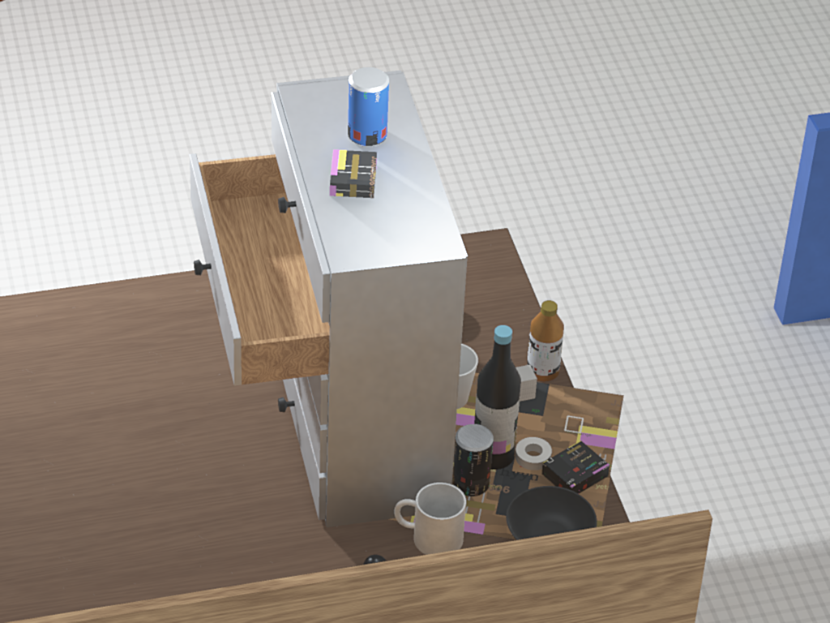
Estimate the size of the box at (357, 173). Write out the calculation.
Real size ≈ 7.3 cm
Edges: (331, 172), (375, 175)
Size in pixels = √((375 − 331)² + (175 − 172)²) = 44 px
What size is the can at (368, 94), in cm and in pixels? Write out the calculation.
Real size ≈ 13.3 cm
Edges: (367, 146), (369, 67)
Size in pixels = √((369 − 367)² + (146 − 67)²) = 79 px
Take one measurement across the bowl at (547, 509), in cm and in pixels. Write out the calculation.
Real size ≈ 14.9 cm
Edges: (505, 517), (589, 503)
Size in pixels = √((589 − 505)² + (517 − 503)²) = 85 px
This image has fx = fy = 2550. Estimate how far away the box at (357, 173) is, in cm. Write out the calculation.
Depth = focal length × real size ÷ size in pixels = 2550 × 7.3 ÷ 44 = 423.1 cm
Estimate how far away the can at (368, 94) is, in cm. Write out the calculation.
Depth = focal length × real size ÷ size in pixels = 2550 × 13.3 ÷ 79 = 429.3 cm
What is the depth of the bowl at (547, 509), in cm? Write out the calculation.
Depth = focal length × real size ÷ size in pixels = 2550 × 14.9 ÷ 85 = 447.0 cm
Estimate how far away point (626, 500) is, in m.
5.334
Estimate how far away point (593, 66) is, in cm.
643.6
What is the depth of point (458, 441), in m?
4.404
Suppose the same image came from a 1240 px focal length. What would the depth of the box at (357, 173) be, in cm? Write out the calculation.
Depth = focal length × real size ÷ size in pixels = 1240 × 7.3 ÷ 44 = 205.7 cm
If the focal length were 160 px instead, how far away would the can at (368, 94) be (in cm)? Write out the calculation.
Depth = focal length × real size ÷ size in pixels = 160 × 13.3 ÷ 79 = 26.9 cm
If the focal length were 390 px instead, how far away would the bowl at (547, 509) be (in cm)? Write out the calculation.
Depth = focal length × real size ÷ size in pixels = 390 × 14.9 ÷ 85 = 68.4 cm
